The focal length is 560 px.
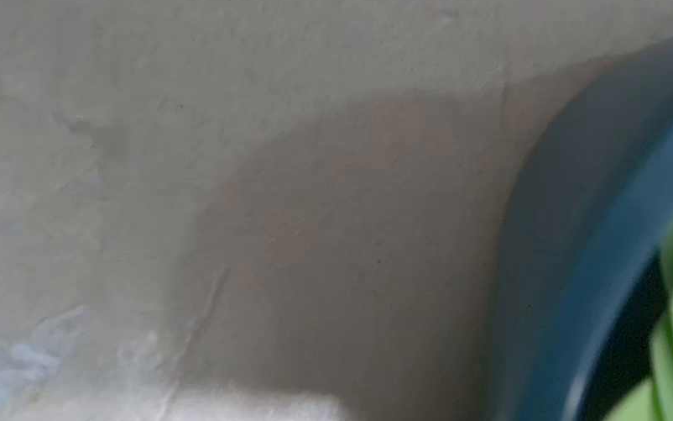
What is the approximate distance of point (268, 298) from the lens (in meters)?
0.110

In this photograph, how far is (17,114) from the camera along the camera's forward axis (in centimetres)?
10.3

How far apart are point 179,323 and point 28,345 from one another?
0.087ft

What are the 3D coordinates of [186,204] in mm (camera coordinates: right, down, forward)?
(-25, -1, 106)

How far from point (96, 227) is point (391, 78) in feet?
0.188

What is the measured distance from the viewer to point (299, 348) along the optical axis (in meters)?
0.112

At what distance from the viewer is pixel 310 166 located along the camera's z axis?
0.340 feet

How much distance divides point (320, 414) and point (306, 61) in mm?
64

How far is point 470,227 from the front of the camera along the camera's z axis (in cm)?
10.5

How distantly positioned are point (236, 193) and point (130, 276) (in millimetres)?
24

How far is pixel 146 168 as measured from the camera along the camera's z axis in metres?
0.105

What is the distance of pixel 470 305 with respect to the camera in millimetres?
109

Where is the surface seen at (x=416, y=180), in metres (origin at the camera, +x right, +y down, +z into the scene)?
(0.015, -0.005, 0.104)

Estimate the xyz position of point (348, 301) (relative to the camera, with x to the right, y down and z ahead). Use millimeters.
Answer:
(3, 16, 109)

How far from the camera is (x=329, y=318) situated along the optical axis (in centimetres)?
11.0

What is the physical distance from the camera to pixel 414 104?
10.1cm

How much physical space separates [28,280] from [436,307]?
2.88 inches

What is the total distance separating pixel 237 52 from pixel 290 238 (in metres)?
0.032
